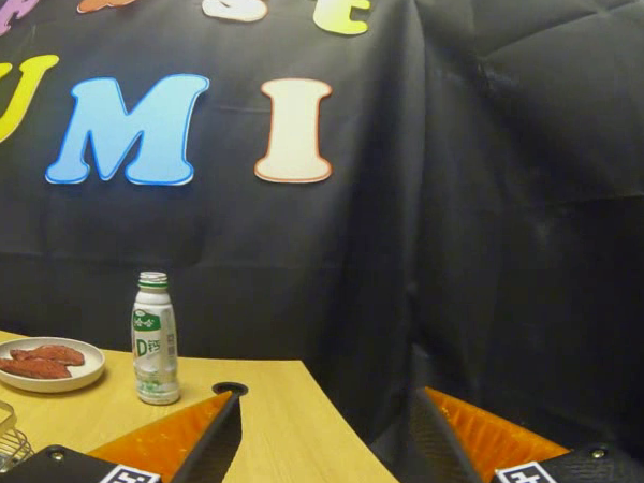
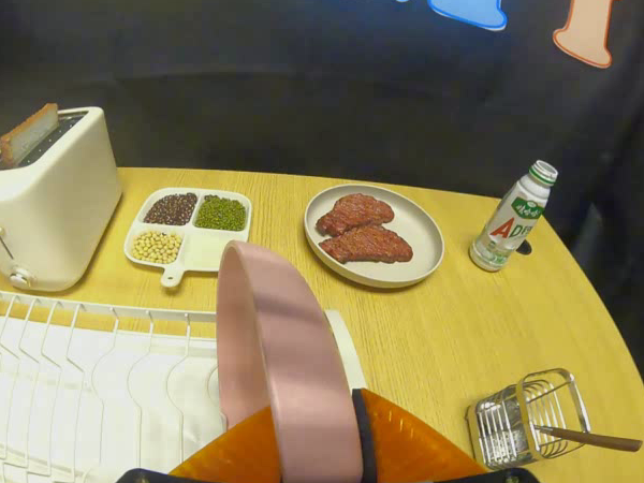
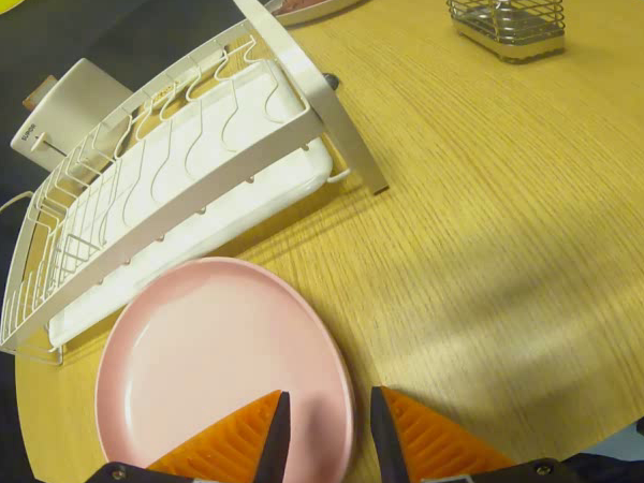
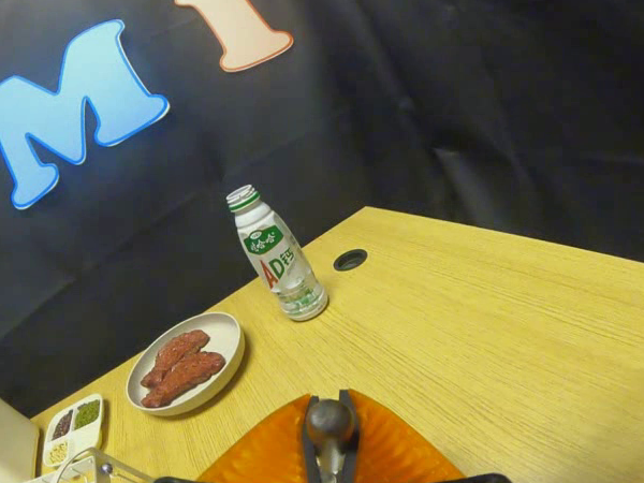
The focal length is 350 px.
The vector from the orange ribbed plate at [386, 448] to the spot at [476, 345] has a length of 8.6 inches.
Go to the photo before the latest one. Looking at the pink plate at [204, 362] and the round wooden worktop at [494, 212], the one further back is the pink plate.
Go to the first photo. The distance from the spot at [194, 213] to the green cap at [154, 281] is 12.1 inches.
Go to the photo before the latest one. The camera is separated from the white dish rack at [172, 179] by 13.1 inches.
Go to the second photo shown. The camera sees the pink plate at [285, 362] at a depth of 3.7 inches.
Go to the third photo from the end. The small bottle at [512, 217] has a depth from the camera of 16.5 inches.
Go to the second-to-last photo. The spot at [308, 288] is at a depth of 7.5 inches.
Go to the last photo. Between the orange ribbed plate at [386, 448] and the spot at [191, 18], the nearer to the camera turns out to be the orange ribbed plate at [386, 448].
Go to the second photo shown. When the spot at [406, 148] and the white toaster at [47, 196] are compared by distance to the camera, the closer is the white toaster at [47, 196].
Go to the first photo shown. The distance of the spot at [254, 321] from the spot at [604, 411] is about 26.3 inches.
